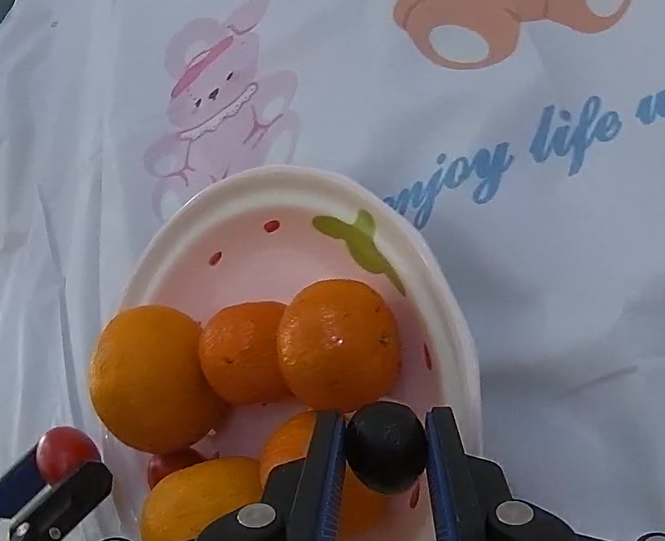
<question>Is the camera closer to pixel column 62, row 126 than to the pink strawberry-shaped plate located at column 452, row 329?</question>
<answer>no</answer>
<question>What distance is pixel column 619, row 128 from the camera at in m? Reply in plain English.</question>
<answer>The distance between the lens and pixel column 619, row 128 is 0.133 m.</answer>
